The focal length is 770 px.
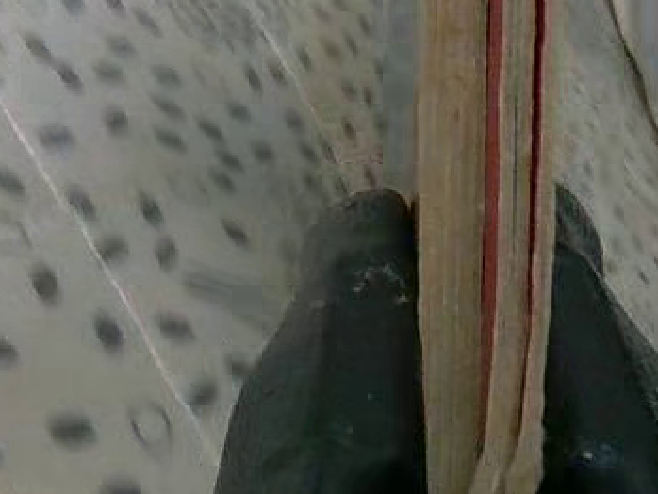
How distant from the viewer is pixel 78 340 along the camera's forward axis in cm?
15.8

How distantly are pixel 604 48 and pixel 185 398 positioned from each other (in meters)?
0.323

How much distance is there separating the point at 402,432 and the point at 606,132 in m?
0.320

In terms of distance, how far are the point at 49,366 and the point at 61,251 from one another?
0.025 m

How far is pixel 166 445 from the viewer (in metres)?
0.159

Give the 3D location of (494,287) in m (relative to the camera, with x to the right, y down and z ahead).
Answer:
(0.013, 0.003, 0.061)

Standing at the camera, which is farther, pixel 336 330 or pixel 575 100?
pixel 575 100

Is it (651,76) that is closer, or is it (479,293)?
(479,293)

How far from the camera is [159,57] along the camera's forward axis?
0.204m

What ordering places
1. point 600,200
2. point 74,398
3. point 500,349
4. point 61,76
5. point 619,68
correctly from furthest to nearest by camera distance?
1. point 619,68
2. point 600,200
3. point 61,76
4. point 74,398
5. point 500,349

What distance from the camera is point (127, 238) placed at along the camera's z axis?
0.175 m

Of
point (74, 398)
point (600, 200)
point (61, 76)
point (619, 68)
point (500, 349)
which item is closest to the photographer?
point (500, 349)

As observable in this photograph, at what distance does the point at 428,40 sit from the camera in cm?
6.4

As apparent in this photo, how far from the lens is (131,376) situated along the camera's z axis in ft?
0.529

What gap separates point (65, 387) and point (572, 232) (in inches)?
4.32

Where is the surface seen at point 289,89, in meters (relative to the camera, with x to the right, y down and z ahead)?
(-0.012, -0.047, 0.229)

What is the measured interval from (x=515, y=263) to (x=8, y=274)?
4.85 inches

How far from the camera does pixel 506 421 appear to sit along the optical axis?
61 mm

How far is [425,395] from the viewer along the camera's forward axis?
0.210ft

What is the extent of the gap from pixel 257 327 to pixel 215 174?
42 mm

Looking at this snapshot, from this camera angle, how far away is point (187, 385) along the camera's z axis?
0.547 feet

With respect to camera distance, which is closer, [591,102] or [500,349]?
[500,349]

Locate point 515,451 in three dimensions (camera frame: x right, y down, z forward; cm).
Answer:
(1.5, 1.6, 6.0)
